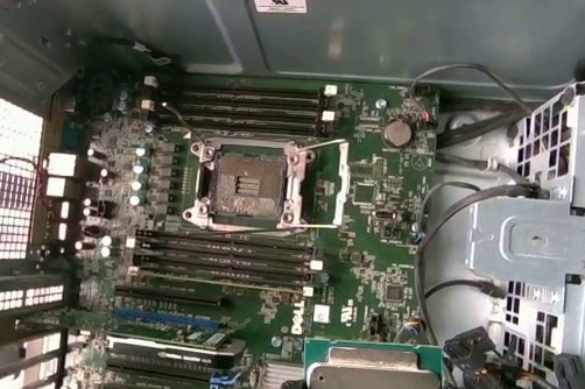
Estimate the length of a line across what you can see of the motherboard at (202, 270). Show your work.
Real size ≈ 27.3 cm
Edge pixels: (77, 264), (411, 280)
Size in the image = √((411 - 77)² + (280 - 264)²) = 334 px
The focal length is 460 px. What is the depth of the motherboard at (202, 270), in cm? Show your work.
Distance from the camera = focal length · real size / size in the image = 460 · 27.3 / 334 = 37.6 cm
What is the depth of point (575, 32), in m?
0.262
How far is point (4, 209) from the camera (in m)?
0.328
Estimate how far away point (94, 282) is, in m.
0.387
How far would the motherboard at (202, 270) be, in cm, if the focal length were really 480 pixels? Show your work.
Distance from the camera = focal length · real size / size in the image = 480 · 27.3 / 334 = 39.2 cm
